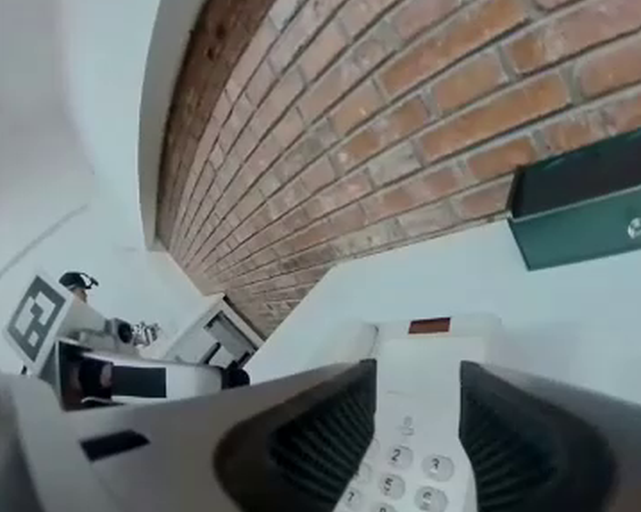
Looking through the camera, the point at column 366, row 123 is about 17.0 in away.
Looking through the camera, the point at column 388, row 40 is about 12.5 in away.
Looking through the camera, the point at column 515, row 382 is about 2.6 in away.
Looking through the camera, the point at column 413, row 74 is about 12.8 in away.
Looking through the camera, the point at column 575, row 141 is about 8.7 in away.
